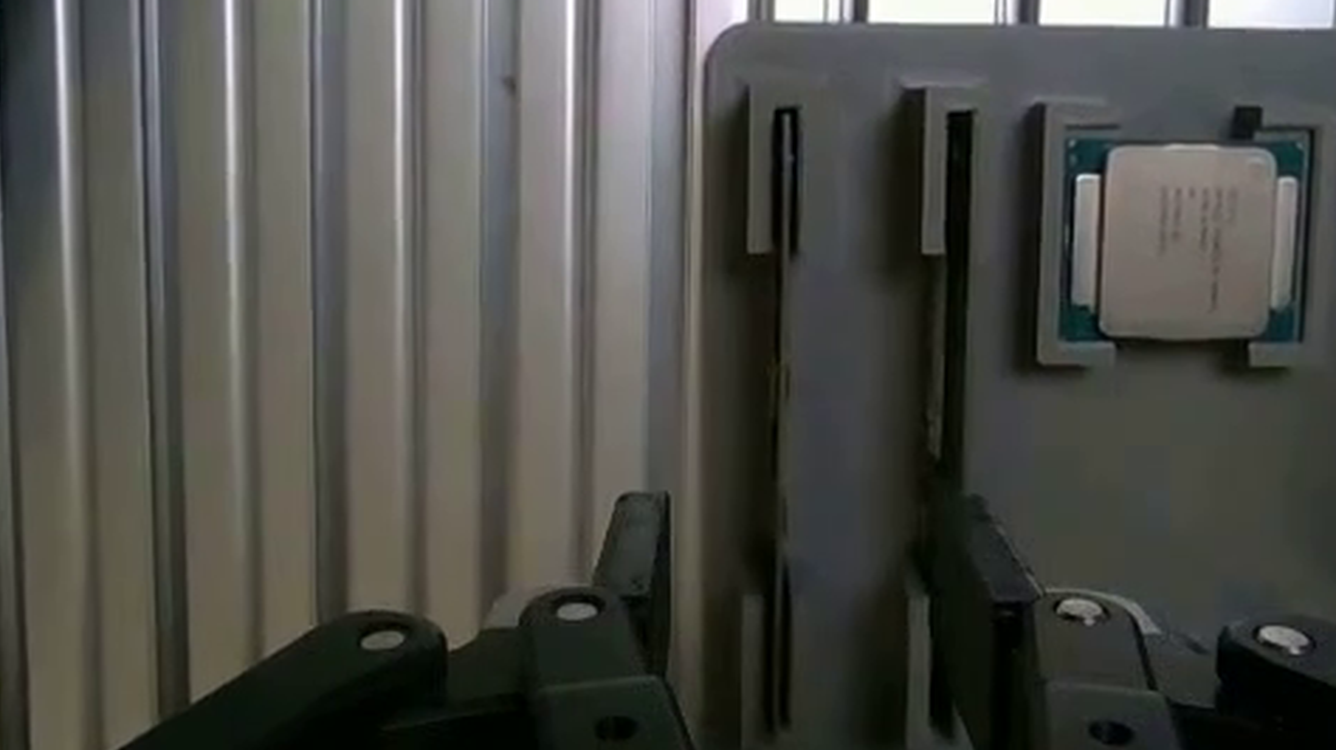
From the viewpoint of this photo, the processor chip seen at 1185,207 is 23.8 centimeters away.
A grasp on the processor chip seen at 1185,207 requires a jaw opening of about 3.8 centimeters.
